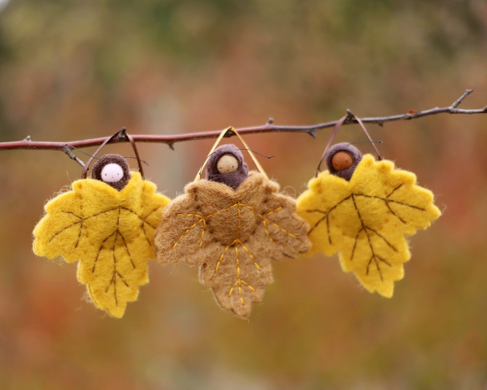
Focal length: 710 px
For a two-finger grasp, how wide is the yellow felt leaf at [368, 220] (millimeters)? 64
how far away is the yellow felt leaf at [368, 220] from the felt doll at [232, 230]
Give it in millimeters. 79
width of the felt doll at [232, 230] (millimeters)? 87
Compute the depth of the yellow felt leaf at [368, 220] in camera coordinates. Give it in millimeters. 394
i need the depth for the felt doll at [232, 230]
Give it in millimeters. 369
